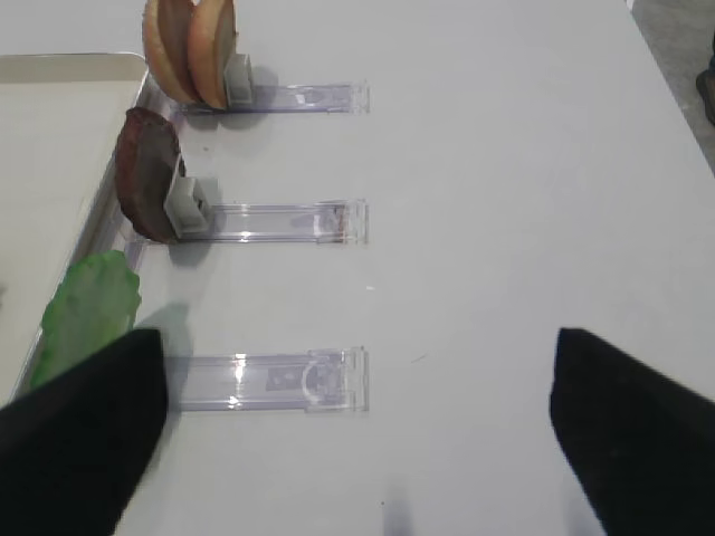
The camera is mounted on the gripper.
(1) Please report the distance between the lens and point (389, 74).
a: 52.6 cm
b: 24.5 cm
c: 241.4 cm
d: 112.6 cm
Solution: a
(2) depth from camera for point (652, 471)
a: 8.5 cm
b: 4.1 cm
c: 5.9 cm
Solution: a
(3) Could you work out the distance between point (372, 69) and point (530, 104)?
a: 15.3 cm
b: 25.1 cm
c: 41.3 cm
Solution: a
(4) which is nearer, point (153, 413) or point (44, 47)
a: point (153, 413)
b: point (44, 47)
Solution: a
